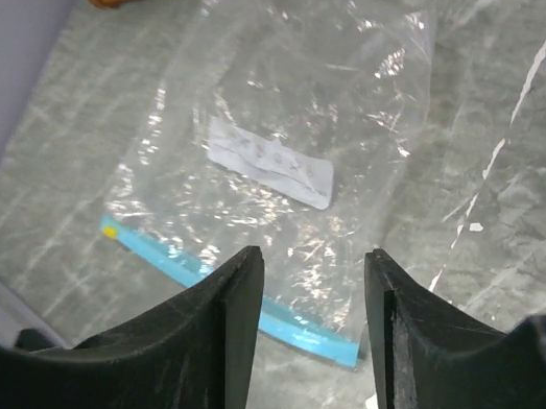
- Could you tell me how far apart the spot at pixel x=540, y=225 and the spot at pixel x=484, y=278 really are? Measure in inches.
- I get 1.9 in.
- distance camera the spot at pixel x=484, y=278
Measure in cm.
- Roughly 28.4 cm from the viewpoint.
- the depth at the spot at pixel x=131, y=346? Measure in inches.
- Looks like 2.8 in.
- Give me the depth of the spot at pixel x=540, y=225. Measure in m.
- Estimated at 0.272 m.
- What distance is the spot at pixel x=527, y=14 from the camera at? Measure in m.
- Its depth is about 0.299 m.
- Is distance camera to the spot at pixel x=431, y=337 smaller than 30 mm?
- no
